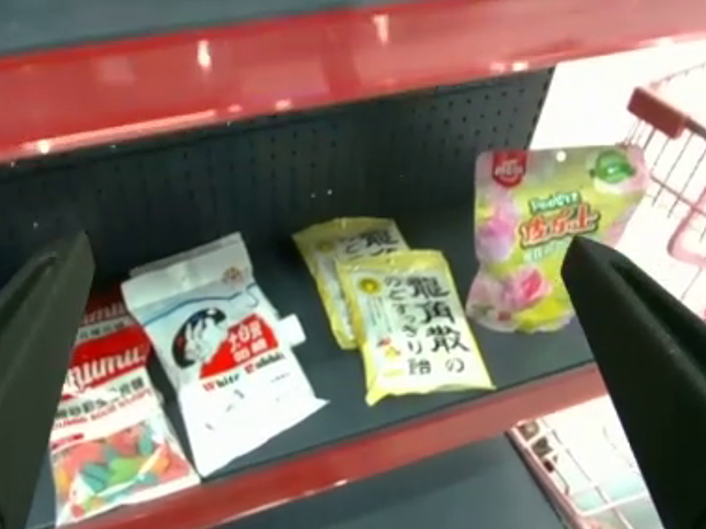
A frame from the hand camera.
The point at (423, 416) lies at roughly 60.8 cm from the camera.
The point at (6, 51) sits 23.4 cm from the camera.
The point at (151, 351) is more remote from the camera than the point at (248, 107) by 32.0 cm.
